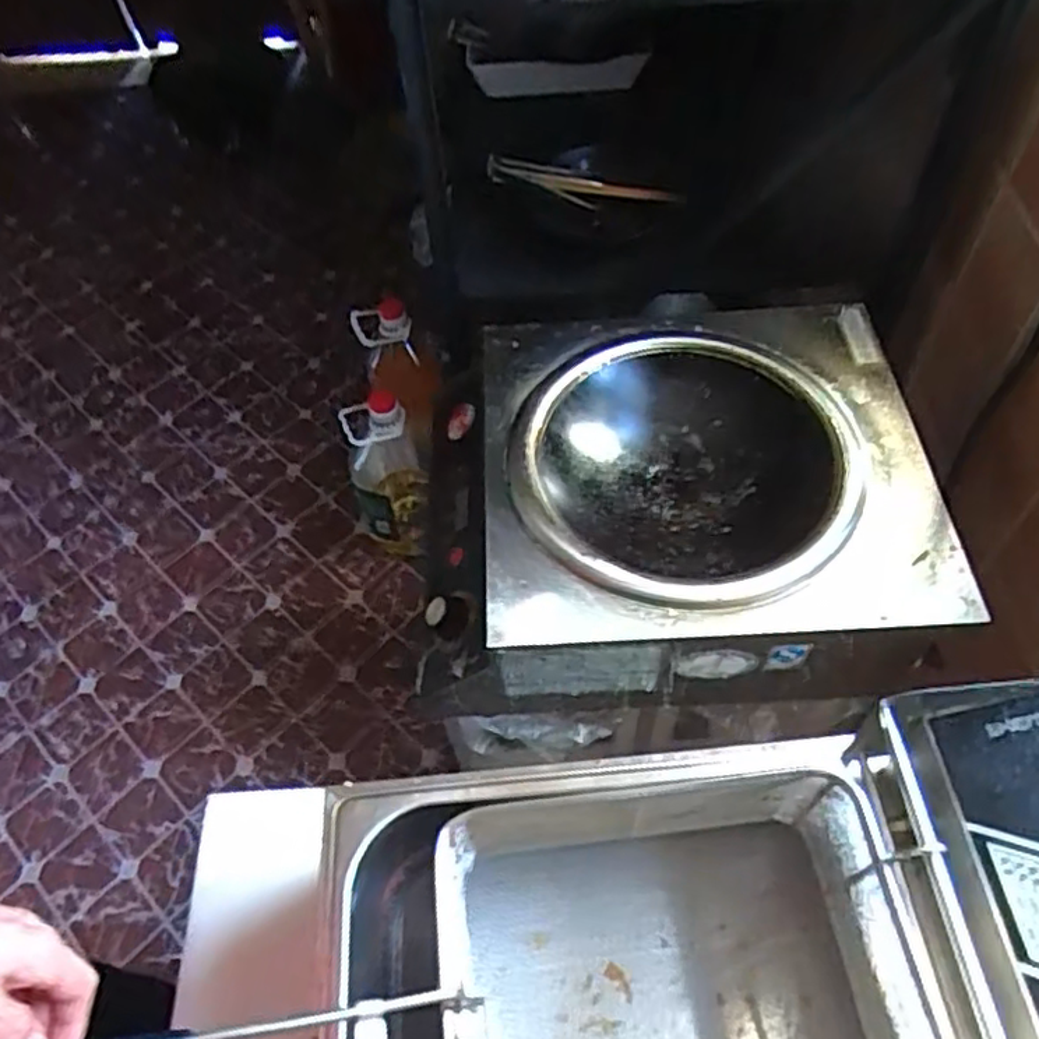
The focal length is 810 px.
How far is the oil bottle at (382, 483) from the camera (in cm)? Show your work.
Edges: (373, 390), (410, 556)
Physical size ≈ 29.1 cm
Apparent size = sqrt((410 - 373)^2 + (556 - 390)^2) = 170 px
Depth = focal length * physical size / apparent size = 810 * 29.1 / 170 = 138.7 cm
